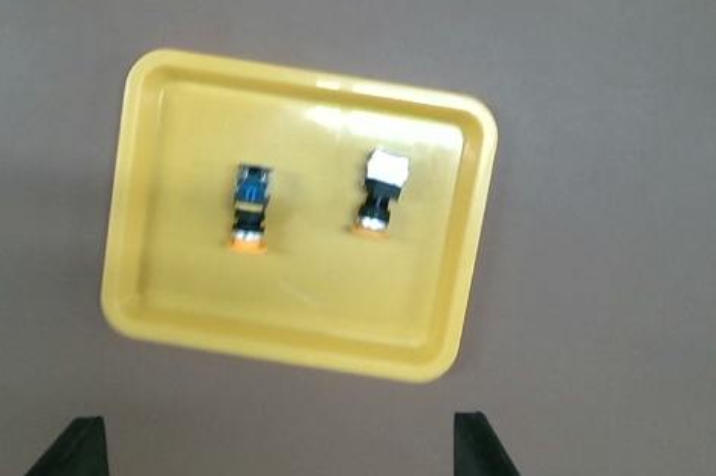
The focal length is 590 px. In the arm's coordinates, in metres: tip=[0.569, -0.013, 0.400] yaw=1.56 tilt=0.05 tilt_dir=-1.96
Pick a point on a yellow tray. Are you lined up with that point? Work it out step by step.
Yellow tray: at (179, 299)
Going straight down, the gripper lands at: (324, 232)
Gap right in the picture ≈ -0.140 m
Gap up in the picture ≈ -0.065 m
Picture right, in the arm's axes = (cos(yaw), sin(yaw)) = (cos(1.56), sin(1.56)) = (0.011, 1.000)
Picture up, in the arm's axes = (-sin(yaw), cos(yaw)) = (-1.000, 0.011)
Move = gap right × picture right + gap up × picture up = -0.140 × (0.011, 1.000) + (-0.065) × (-1.000, 0.011) = (0.063, -0.141) m
Target = tip + move = (0.569, -0.013) + (0.063, -0.141) = (0.632, -0.154) m
Distance to move = √(0.063² + (-0.141)²) = 0.154 m
Lined up (within 0.02 m)? 0.154 ≥ 0.02, so no
